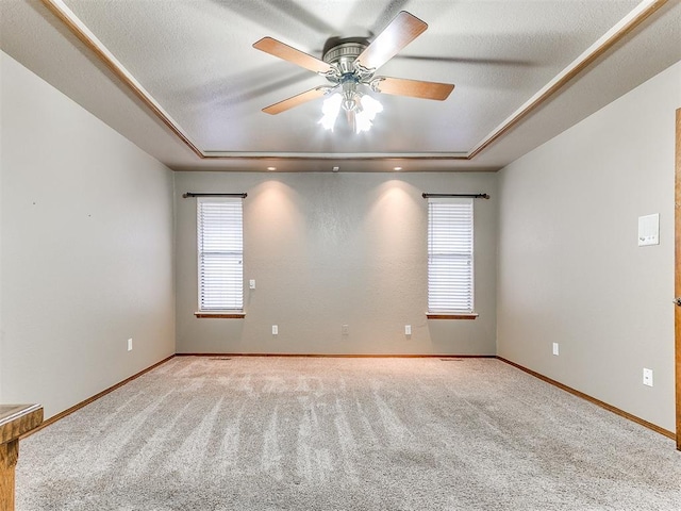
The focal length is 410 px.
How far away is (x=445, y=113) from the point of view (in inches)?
146

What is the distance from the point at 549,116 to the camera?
144 inches

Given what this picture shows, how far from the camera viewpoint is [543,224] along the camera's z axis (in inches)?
176

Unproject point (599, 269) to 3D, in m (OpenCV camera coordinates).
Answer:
(2.23, 0.12, 3.53)

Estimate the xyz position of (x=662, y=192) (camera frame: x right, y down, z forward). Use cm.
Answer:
(227, -45, 290)

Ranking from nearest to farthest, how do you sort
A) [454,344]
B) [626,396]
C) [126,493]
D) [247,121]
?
[126,493] < [626,396] < [247,121] < [454,344]

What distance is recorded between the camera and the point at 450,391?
3900mm

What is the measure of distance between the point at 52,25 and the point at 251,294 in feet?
12.5

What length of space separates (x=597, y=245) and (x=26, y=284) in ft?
14.7

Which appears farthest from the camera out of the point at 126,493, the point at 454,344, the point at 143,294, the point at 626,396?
the point at 454,344

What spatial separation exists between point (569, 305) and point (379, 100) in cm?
264

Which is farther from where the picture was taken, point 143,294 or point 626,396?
point 143,294

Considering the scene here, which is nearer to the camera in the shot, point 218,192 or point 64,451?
point 64,451

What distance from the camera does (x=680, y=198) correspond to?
270 cm

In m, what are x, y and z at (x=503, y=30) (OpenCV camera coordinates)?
(0.96, -1.32, 2.41)

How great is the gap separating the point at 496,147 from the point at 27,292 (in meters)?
4.49

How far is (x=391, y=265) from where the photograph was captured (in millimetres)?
5605

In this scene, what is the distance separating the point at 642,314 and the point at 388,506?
7.97ft

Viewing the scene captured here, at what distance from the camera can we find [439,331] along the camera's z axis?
556 cm

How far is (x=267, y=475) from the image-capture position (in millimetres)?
2225

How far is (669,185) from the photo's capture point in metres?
2.84

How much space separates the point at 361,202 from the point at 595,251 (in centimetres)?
290

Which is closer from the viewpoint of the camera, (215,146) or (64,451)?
(64,451)
